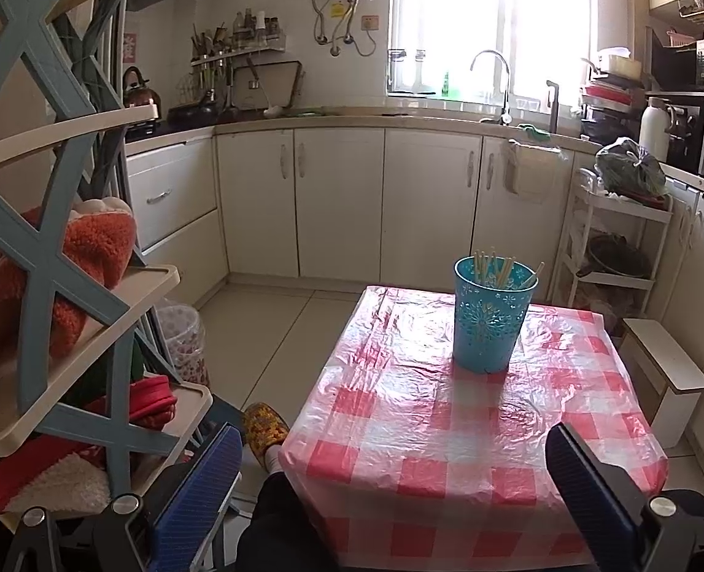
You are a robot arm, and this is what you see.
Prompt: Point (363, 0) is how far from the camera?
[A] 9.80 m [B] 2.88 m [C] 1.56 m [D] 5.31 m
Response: C

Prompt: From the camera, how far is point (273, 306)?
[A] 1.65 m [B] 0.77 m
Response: A

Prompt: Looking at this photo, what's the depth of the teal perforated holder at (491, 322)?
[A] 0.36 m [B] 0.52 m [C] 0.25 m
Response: B

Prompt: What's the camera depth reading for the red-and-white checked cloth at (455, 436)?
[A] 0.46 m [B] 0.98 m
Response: A

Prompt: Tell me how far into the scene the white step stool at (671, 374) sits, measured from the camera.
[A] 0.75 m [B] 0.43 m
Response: A

